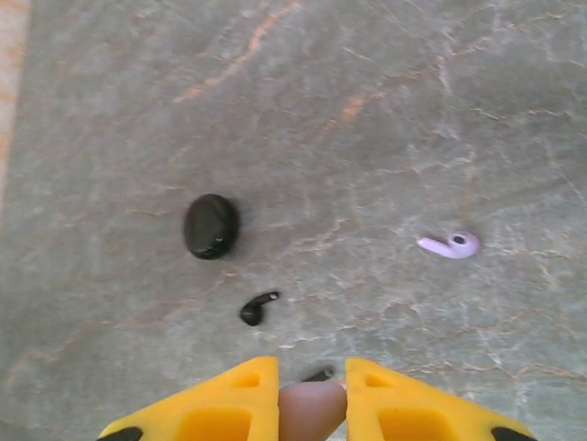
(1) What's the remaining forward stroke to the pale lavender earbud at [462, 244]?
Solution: About 12 centimeters.
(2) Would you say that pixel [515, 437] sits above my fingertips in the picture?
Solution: No.
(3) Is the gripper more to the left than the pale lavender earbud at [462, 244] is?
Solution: yes
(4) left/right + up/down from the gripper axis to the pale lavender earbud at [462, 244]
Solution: Right by 7 centimeters; down by 4 centimeters.
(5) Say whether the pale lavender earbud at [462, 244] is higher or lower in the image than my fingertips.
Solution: Higher.
